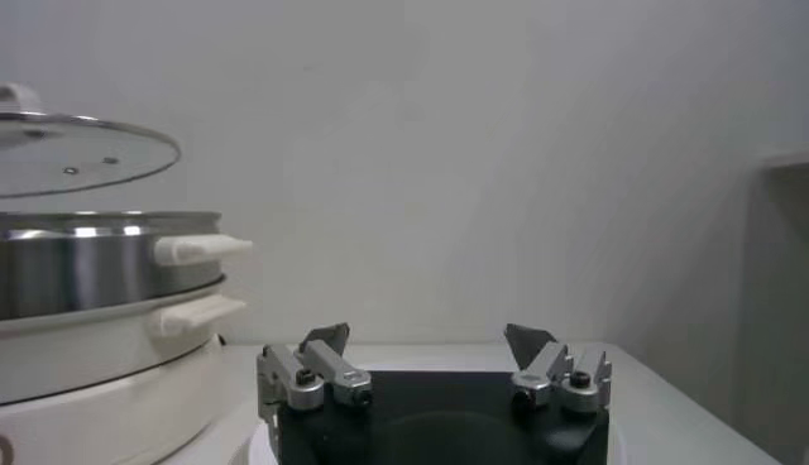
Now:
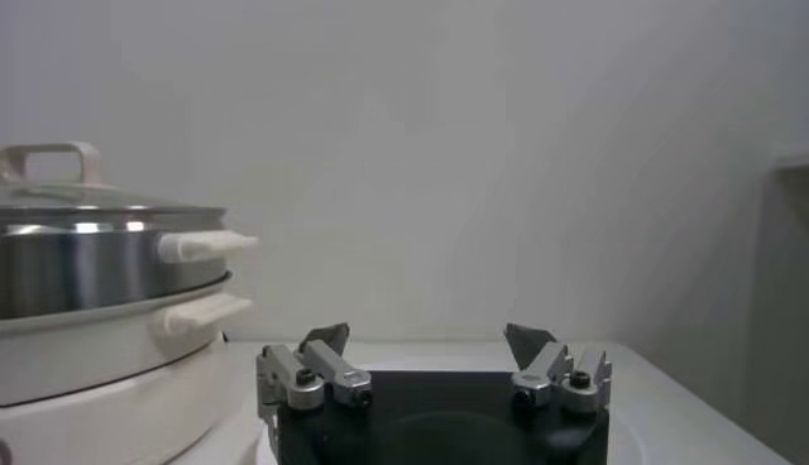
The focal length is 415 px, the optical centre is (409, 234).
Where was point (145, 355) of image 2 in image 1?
[141, 355]
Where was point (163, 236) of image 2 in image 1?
[159, 240]
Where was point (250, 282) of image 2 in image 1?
[245, 284]
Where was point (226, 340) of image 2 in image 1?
[223, 341]
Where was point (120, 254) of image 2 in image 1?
[118, 257]
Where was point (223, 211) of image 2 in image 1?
[217, 216]
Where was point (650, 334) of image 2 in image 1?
[641, 335]
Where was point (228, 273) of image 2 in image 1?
[223, 276]
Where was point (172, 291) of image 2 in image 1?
[168, 292]
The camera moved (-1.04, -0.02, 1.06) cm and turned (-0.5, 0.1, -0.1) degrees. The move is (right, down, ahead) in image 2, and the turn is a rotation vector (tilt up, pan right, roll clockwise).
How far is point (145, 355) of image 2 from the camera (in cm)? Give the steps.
Same point in image 1: (141, 355)
Lens distortion: small
Without the rotation = (141, 355) rotated by (0.5, -0.1, 0.1) degrees = (140, 351)
Disparity in x = 140 − 145 = -5 px, too small to triangulate
Depth by eye ≈ 33.0 cm
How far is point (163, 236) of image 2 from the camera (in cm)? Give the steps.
Same point in image 1: (159, 240)
Lens distortion: small
Without the rotation = (159, 240) rotated by (0.5, -0.1, 0.1) degrees = (158, 236)
Disparity in x = 158 − 163 = -5 px, too small to triangulate
Depth by eye ≈ 33.8 cm
